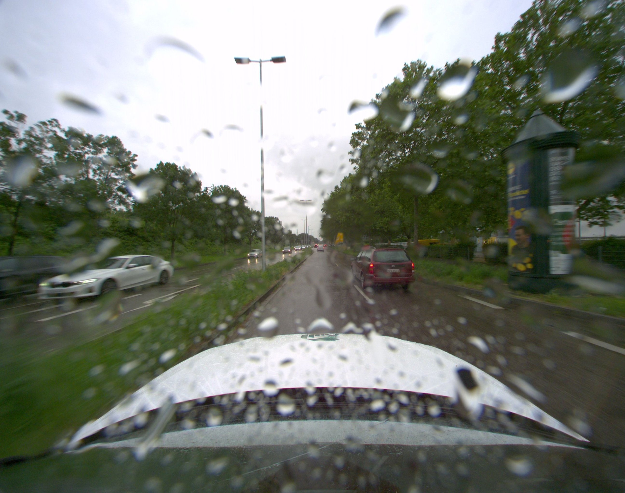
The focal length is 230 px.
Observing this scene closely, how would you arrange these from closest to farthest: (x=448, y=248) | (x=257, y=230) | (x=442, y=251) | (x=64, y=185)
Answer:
(x=64, y=185)
(x=448, y=248)
(x=442, y=251)
(x=257, y=230)

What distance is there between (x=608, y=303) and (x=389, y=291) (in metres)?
4.59

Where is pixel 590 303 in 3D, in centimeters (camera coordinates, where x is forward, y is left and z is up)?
(509, -595, -125)

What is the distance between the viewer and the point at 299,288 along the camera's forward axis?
8.41 metres

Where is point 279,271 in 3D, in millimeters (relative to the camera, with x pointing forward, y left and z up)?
(9928, 1594, -1098)

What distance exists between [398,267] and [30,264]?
13181 millimetres

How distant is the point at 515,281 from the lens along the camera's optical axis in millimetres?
7040

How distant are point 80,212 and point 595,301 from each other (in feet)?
67.1

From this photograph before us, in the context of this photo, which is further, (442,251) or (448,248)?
(442,251)

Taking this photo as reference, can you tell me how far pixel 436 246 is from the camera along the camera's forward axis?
2755cm

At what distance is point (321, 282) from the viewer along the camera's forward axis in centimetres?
978

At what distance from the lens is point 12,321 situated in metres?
5.48

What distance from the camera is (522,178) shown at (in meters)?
6.85

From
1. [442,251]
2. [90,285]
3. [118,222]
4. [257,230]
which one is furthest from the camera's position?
[257,230]

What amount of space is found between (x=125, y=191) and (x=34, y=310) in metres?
24.3

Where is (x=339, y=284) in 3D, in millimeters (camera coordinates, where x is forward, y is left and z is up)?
(9036, -862, -1504)

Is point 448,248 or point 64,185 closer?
point 64,185

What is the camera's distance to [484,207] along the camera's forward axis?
16774 mm

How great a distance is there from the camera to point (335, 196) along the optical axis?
96.4ft

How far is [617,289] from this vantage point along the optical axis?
6.63 metres

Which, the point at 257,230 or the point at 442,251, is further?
the point at 257,230

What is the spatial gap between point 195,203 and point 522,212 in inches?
1059

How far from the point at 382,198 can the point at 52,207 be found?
27166 mm
